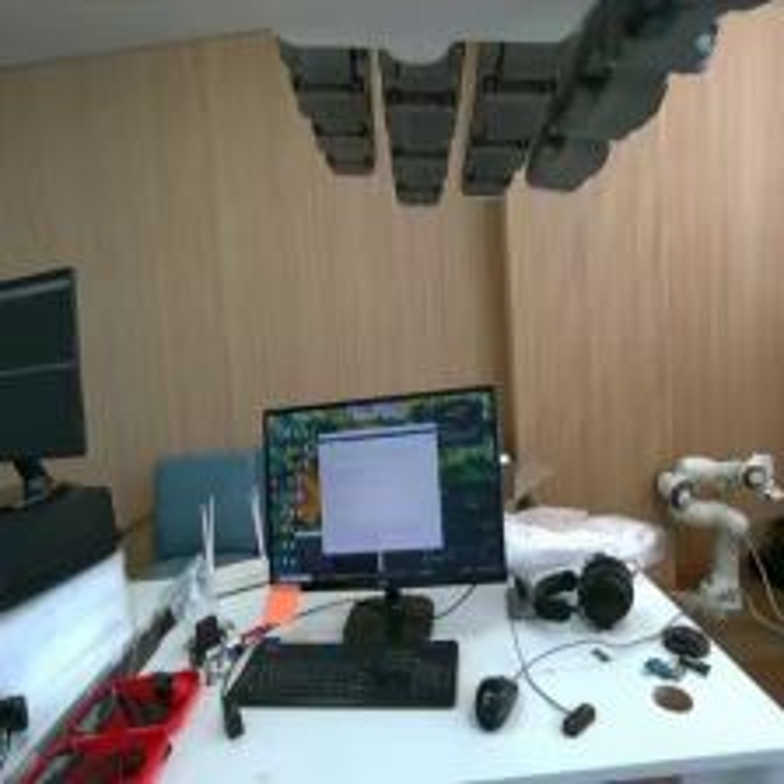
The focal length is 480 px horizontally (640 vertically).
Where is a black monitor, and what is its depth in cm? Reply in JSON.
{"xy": [390, 495], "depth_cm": 108.7}
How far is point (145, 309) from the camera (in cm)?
290.6
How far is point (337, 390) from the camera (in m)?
2.92
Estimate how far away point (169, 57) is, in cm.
283.9
